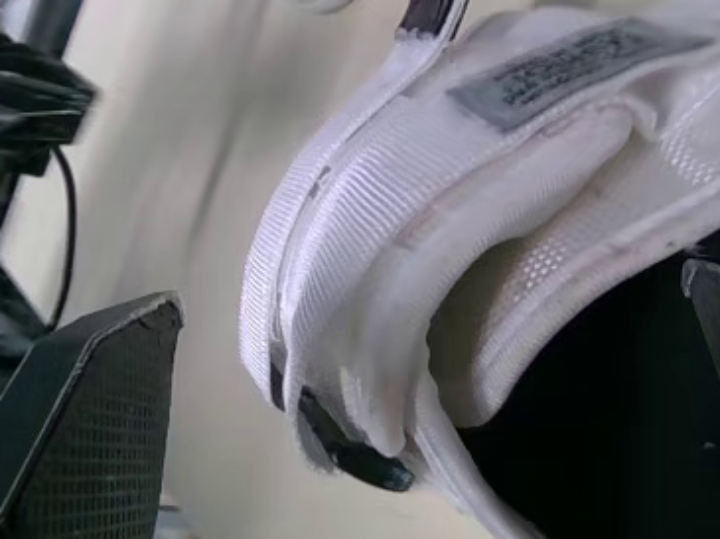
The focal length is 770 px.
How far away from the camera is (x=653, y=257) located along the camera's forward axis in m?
0.106

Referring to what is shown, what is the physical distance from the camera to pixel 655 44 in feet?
0.409

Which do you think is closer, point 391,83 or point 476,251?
point 476,251

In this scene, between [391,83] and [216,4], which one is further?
[216,4]

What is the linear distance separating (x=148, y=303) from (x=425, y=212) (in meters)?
0.040

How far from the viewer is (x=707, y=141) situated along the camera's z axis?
0.108m

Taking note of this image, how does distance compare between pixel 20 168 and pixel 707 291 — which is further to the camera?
pixel 20 168

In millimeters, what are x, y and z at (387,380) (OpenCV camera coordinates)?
(4, 17, 118)

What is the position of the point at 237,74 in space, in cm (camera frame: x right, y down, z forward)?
(-5.6, -8.9, 35.3)

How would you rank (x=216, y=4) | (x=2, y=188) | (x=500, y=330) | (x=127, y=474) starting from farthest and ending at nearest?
(x=216, y=4) > (x=2, y=188) > (x=500, y=330) > (x=127, y=474)

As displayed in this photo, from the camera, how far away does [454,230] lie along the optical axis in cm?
10.9

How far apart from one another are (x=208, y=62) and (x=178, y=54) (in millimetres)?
46

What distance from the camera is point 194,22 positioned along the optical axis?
42.0 cm

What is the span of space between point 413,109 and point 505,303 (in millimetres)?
36

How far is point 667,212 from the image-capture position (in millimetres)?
105

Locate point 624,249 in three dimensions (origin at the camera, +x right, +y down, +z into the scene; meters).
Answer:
(0.037, -0.003, 0.106)

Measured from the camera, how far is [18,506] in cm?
6.2

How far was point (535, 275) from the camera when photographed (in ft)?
0.365

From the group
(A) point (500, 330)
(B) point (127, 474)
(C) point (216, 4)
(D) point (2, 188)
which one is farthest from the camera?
(C) point (216, 4)

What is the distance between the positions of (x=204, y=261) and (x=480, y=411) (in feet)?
0.752

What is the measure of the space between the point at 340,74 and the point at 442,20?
0.123 metres

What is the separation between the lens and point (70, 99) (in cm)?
24.4
